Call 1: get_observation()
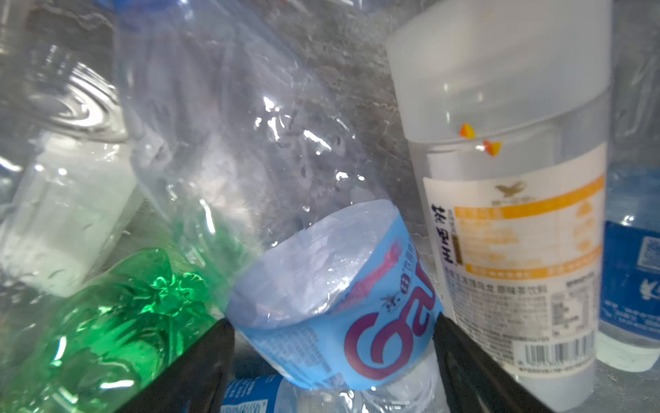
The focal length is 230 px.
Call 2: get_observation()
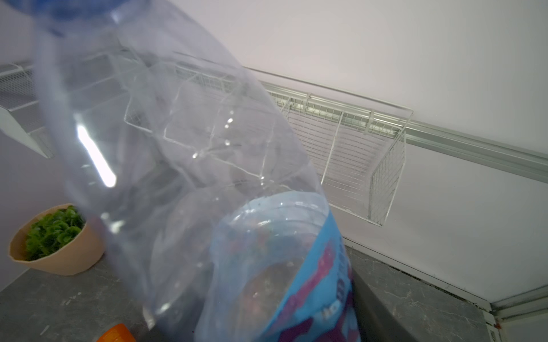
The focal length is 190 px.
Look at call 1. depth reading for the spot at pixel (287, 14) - 3.8 inches
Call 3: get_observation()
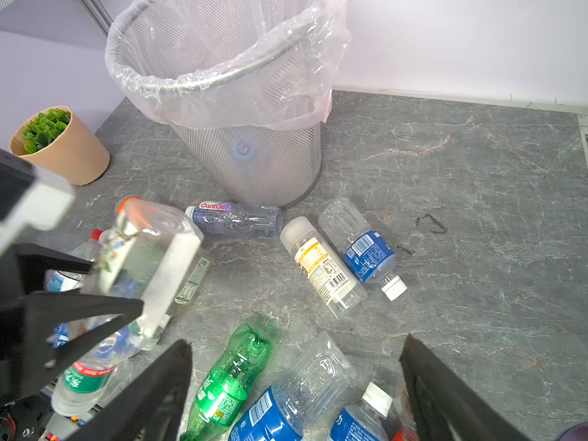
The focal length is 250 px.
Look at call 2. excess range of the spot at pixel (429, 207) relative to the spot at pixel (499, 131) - 5.6 inches
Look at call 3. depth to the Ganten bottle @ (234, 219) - 17.0 inches
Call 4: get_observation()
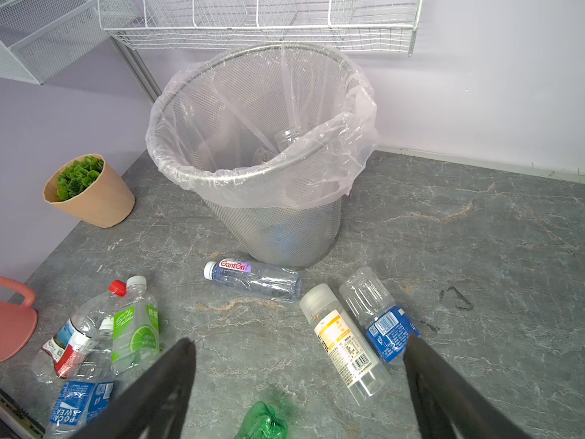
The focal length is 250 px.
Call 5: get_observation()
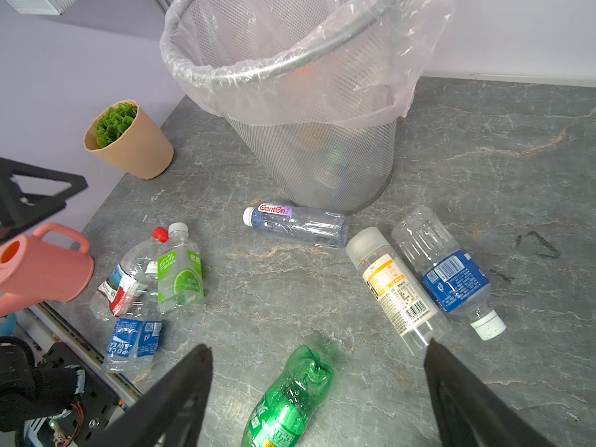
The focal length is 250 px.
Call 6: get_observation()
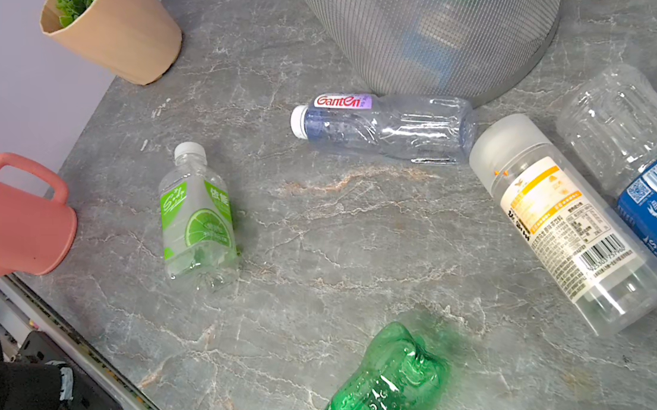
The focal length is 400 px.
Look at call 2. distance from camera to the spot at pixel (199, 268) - 10.6 inches
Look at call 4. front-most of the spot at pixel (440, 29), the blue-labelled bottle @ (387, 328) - the blue-labelled bottle @ (387, 328)
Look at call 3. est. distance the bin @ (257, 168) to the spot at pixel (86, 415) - 17.0 inches
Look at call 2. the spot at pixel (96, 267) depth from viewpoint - 20.0 inches
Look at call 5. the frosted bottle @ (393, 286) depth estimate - 12.0 inches
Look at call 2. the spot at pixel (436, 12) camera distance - 10.1 inches
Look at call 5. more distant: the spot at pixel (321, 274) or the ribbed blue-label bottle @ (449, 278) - the spot at pixel (321, 274)
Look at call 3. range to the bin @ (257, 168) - 14.3 inches
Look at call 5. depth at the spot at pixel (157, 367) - 17.2 inches
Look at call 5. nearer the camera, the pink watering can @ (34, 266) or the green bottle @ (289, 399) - the green bottle
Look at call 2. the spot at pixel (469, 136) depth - 12.8 inches
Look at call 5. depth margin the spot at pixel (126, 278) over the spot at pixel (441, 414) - 15.5 inches
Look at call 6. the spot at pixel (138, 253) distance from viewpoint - 21.0 inches
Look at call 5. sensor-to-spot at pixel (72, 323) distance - 21.3 inches
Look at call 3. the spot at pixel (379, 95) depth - 22.5 inches
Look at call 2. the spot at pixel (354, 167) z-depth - 18.0 inches
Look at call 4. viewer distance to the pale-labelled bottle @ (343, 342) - 13.8 inches
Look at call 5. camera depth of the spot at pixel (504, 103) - 16.2 inches
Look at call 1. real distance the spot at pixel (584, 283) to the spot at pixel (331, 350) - 3.4 inches
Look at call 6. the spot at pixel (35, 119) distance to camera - 27.5 inches
